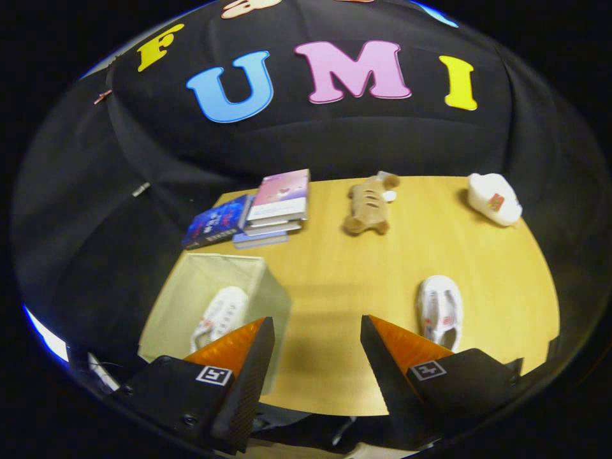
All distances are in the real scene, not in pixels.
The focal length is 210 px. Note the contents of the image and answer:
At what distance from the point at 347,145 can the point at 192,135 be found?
628 mm

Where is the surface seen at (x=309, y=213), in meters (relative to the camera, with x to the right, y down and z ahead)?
(0.010, -0.057, 0.638)

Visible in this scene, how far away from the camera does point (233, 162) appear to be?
794mm

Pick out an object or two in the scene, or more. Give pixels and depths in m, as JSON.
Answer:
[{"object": "wooden table", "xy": [350, 280], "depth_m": 0.425}, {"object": "dark blue book", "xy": [217, 222], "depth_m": 0.609}, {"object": "storage box", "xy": [204, 298], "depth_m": 0.385}, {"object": "tan plush toy", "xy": [371, 204], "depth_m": 0.504}]

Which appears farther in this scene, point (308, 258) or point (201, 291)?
point (308, 258)

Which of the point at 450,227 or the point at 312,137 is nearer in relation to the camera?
the point at 450,227

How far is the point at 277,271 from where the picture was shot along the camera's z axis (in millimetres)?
491

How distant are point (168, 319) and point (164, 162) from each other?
86.6 cm

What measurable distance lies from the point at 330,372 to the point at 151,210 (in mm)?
1053

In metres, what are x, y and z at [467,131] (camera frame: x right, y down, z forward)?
(0.609, -0.446, 0.534)

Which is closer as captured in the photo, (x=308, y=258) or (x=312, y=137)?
(x=308, y=258)

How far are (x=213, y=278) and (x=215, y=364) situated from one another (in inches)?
14.35

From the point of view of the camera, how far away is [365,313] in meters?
0.360

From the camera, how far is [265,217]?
51.3cm

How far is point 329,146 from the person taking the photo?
0.703 metres

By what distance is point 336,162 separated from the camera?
2.453 ft

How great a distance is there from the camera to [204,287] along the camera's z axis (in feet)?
1.284

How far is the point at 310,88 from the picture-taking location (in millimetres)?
536
